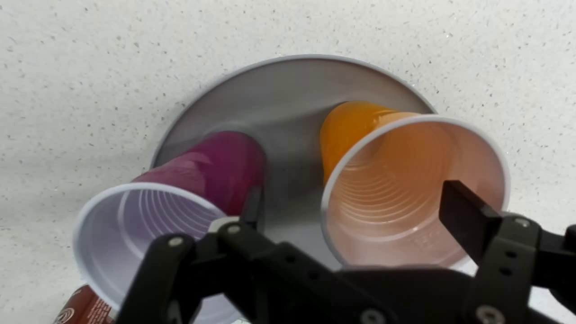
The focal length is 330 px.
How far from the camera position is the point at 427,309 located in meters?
0.079

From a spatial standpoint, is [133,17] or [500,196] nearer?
[500,196]

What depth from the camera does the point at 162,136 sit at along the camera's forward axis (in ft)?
0.857

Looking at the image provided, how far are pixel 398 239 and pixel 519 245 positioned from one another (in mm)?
110

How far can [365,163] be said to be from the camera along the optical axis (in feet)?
0.890

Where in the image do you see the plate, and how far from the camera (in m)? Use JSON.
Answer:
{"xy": [288, 85], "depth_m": 0.248}

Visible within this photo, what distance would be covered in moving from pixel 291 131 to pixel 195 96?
7.9 centimetres

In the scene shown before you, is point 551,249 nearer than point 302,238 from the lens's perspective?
Yes

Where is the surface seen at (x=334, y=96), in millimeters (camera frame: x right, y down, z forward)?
(33, -48, 255)

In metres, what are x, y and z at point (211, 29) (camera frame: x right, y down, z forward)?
(-0.056, -0.091, 0.233)

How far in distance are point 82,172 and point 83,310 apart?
0.120m

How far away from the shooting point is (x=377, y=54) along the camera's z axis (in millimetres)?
247

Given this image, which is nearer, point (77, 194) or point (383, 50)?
point (383, 50)

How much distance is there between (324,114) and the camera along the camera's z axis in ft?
0.856

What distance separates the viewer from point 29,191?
10.70 inches

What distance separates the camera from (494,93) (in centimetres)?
26.5

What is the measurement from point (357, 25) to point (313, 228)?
17.6 cm

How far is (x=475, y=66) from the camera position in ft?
0.839
